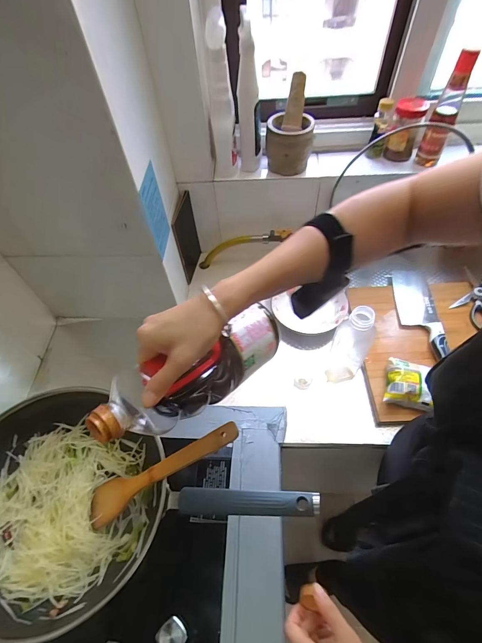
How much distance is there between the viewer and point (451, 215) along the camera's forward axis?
318 mm

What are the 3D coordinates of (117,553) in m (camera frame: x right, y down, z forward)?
(-0.185, 0.349, 0.445)

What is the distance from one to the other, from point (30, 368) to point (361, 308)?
74.1cm

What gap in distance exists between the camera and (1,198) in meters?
0.565

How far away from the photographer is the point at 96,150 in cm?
49.7

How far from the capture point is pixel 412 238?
339mm

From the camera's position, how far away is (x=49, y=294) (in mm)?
756

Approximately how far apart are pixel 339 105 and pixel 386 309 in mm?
489

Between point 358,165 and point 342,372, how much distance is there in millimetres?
460

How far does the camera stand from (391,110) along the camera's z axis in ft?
2.384

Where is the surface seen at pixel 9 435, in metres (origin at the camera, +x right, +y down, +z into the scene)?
(-0.395, 0.199, 0.532)

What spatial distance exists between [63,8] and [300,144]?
0.462 m

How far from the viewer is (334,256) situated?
325 mm

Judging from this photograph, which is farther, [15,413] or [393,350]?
[393,350]

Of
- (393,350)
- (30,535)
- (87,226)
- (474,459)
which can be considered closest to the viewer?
(474,459)

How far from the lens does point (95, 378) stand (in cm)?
75.3

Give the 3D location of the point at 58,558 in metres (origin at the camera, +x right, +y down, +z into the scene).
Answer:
(-0.266, 0.348, 0.435)

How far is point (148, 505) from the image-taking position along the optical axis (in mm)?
485

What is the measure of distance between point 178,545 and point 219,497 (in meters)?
0.218

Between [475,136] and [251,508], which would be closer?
[251,508]

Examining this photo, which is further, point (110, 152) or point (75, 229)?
point (75, 229)

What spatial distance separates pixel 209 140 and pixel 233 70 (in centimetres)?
13.4

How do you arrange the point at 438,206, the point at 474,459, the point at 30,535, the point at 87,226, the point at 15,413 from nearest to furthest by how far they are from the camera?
the point at 474,459 → the point at 438,206 → the point at 30,535 → the point at 15,413 → the point at 87,226
